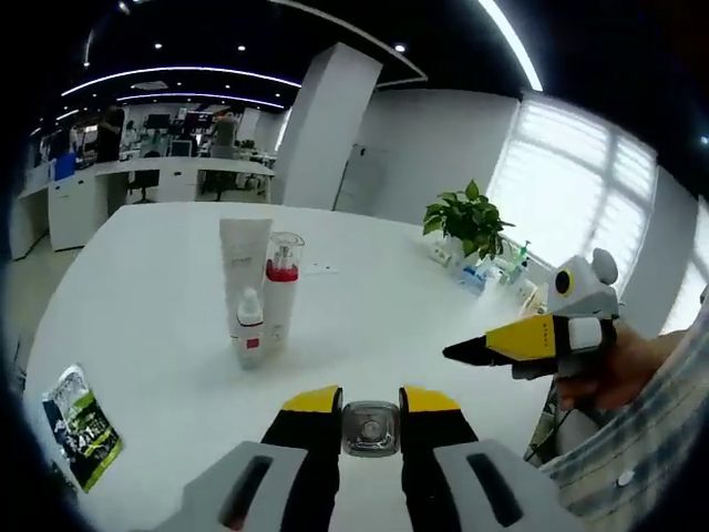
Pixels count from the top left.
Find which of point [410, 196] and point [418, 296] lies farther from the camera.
Point [410, 196].
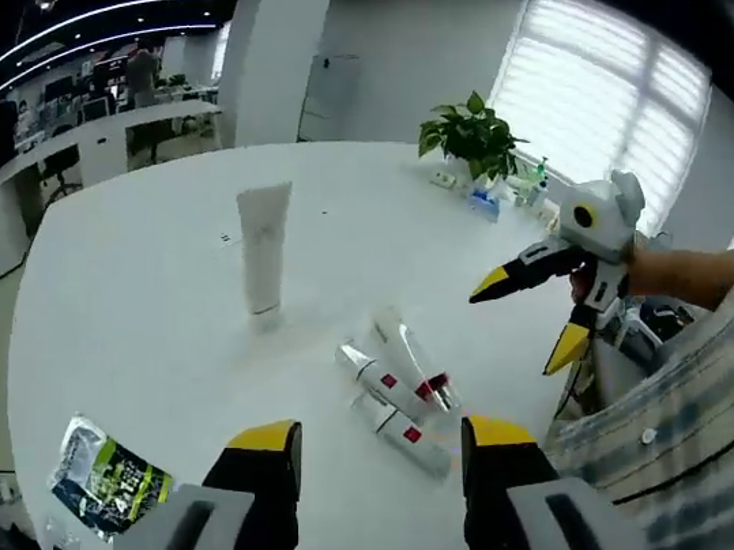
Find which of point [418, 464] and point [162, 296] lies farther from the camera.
Point [162, 296].
